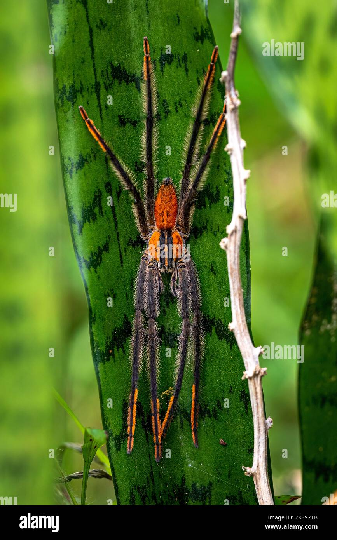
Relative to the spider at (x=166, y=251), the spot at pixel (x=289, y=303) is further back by 4.1 cm.
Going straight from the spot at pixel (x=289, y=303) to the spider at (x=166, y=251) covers 6.0 cm.
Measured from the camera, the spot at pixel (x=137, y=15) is 15.1 cm away.
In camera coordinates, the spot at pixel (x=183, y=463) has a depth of 15.3 cm.
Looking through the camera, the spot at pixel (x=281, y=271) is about 19.8 cm away.
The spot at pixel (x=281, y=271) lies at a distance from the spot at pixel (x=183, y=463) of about 7.5 cm.
